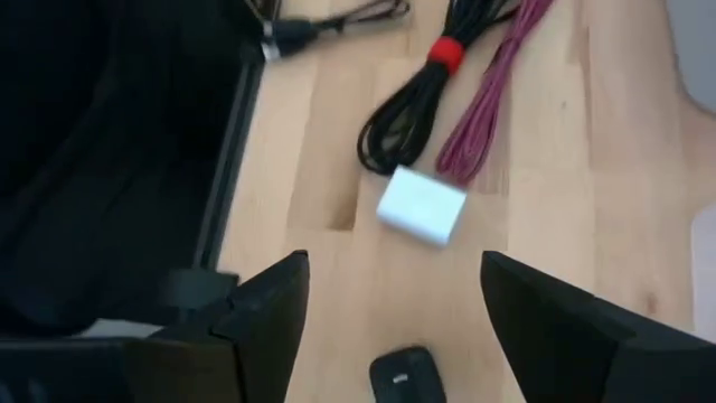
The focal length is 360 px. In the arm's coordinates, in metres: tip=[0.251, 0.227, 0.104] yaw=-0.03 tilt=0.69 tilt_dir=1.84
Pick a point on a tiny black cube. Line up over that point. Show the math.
Tiny black cube: at (404, 375)
Going straight down, the gripper lands at: (423, 287)
Offset right in the picture ≈ -0.009 m
Offset up in the picture ≈ -0.043 m
Picture right, in the arm's axes = (cos(yaw), sin(yaw)) = (cos(-0.03), sin(-0.03)) = (1.000, -0.030)
Picture up, in the arm's axes = (-sin(yaw), cos(yaw)) = (0.030, 1.000)
Move = offset right · picture right + offset up · picture up = -0.009 · (1.000, -0.030) + (-0.043) · (0.030, 1.000) = (-0.010, -0.043) m
Target = tip + move = (0.251, 0.227) + (-0.010, -0.043) = (0.241, 0.184) m
Distance to move = √((-0.010)² + (-0.043)²) = 0.044 m
Lined up to begin with (within 0.02 m)? 0.044 ≥ 0.02, so no
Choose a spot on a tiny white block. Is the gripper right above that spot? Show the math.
Tiny white block: at (422, 206)
Going straight down, the gripper lands at: (423, 287)
Offset right in the picture ≈ 0.003 m
Offset up in the picture ≈ 0.043 m
Picture right, in the arm's axes = (cos(yaw), sin(yaw)) = (cos(-0.03), sin(-0.03)) = (1.000, -0.030)
Picture up, in the arm's axes = (-sin(yaw), cos(yaw)) = (0.030, 1.000)
Move = offset right · picture right + offset up · picture up = 0.003 · (1.000, -0.030) + 0.043 · (0.030, 1.000) = (0.004, 0.043) m
Target = tip + move = (0.251, 0.227) + (0.004, 0.043) = (0.255, 0.270) m
Distance to move = √(0.004² + 0.043²) = 0.043 m
Lined up (within 0.02 m)? 0.043 ≥ 0.02, so no
